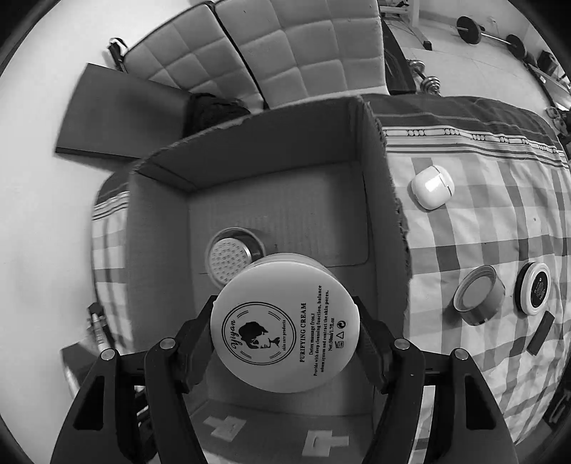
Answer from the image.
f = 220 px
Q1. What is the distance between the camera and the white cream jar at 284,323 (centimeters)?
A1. 9cm

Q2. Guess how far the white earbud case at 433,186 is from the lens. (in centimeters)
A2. 20cm

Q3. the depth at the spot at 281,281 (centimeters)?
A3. 9cm

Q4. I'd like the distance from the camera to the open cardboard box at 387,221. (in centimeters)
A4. 15cm

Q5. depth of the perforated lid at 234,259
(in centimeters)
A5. 21cm

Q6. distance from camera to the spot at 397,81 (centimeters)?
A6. 82cm

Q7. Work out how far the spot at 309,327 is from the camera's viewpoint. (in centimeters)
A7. 9cm

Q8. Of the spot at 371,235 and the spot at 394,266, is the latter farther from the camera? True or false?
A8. false

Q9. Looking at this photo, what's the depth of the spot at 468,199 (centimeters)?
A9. 20cm

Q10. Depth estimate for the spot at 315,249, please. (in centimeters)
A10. 25cm

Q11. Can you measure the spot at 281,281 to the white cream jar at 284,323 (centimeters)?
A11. 2cm

